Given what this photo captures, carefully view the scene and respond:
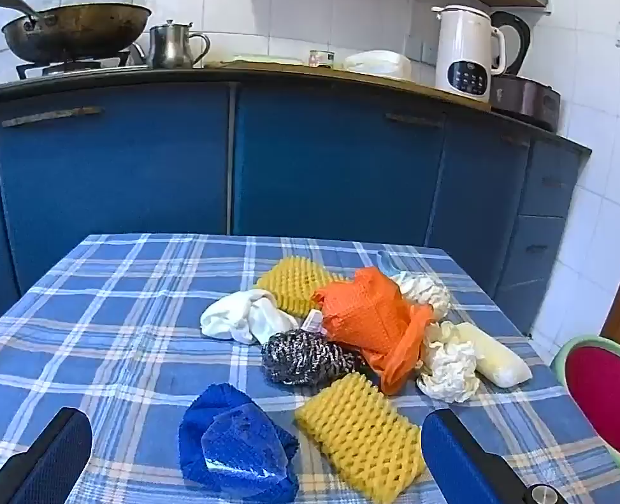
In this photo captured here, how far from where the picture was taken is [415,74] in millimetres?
1300

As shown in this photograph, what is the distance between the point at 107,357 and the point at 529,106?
139.6 cm

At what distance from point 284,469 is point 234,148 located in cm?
54.1

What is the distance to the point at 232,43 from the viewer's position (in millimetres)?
1004

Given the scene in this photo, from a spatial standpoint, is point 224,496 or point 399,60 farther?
point 399,60

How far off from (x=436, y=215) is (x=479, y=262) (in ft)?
0.870

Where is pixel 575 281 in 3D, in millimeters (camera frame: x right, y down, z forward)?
(1009, 78, 1237)

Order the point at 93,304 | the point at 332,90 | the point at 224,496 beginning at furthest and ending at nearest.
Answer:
1. the point at 332,90
2. the point at 93,304
3. the point at 224,496

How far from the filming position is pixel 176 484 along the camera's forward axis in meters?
0.185

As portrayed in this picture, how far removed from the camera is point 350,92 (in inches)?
26.53

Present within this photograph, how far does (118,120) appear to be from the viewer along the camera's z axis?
0.517 m

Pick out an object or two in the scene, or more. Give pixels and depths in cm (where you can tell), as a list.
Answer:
- wok (76,30): 54.0 cm
- white cloth (246,314): 31.5 cm
- white kettle (463,52): 92.7 cm
- steel scourer (307,359): 26.4 cm
- yellow foam net (360,438)
- orange net bag (370,318)

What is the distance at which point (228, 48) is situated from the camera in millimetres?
1006

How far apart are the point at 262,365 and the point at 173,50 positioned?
34.02 inches

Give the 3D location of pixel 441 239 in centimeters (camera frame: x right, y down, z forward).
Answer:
(32.5, -3.6, 93.0)

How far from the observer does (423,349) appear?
0.287 m

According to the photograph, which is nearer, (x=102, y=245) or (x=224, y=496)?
(x=224, y=496)

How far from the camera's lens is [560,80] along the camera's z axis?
46.13 inches
